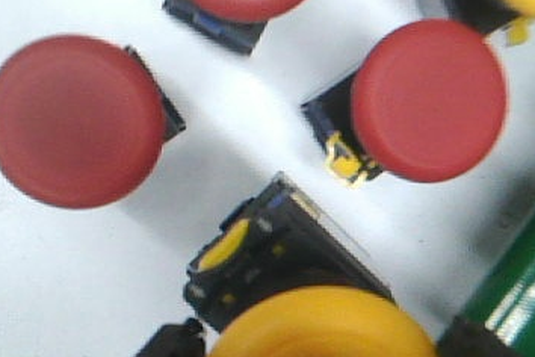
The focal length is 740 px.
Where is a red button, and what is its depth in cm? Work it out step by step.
Pixel: (74, 111)
Edges: (74, 37), (74, 207)
Apparent size = 207 - 37 = 170 px
Physical size ~ 3.8 cm
Depth = focal length * physical size / apparent size = 740 * 3.8 / 170 = 16.5 cm
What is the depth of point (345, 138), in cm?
21.2
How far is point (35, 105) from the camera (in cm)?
16.4
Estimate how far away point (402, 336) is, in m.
0.113
